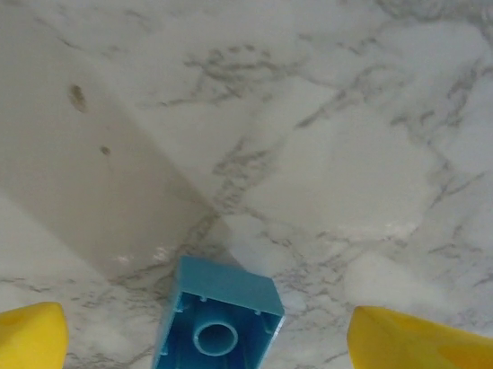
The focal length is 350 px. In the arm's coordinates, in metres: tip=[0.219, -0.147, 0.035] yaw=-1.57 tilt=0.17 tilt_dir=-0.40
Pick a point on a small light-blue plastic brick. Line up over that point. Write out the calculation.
Small light-blue plastic brick: pixel (228, 289)
Spot straight below the gripper: (206, 309)
Error right in the picture ~ 0.006 m
Error up in the picture ~ 0.006 m
Picture right, in the arm's axes = (cos(yaw), sin(yaw)) = (cos(-1.57), sin(-1.57)) = (0.001, -1.000)
Picture up, in the arm's axes = (-sin(yaw), cos(yaw)) = (1.000, 0.001)
Move = error right * picture right + error up * picture up = 0.006 * (0.001, -1.000) + 0.006 * (1.000, 0.001) = (0.006, -0.006) m
Target = tip + move = (0.219, -0.147) + (0.006, -0.006) = (0.225, -0.153) m
Distance to move = sqrt(0.006**2 + (-0.006)**2) = 0.008 m
Lined up before the move (within 0.02 m)? 0.008 < 0.02, so yes
